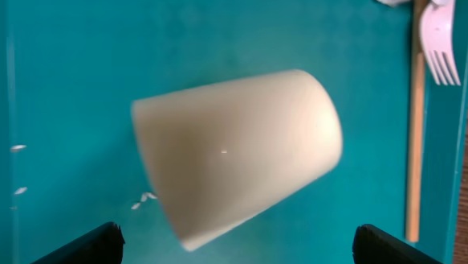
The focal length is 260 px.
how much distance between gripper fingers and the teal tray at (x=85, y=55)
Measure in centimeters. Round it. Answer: ~15 cm
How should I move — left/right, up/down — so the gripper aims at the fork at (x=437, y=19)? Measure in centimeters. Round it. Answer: 12 cm to the right, then 7 cm up
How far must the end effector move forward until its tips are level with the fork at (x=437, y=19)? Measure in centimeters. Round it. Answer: ~11 cm
